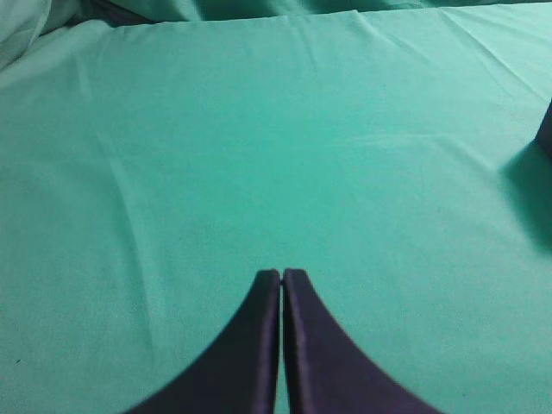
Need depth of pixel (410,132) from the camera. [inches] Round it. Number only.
16

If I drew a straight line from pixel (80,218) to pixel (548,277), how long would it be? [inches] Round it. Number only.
13

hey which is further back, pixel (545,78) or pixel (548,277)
pixel (545,78)

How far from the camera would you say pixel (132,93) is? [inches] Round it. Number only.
19

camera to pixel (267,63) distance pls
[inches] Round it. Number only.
20

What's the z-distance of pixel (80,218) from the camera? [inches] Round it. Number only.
13

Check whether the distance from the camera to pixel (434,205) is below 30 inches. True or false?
True

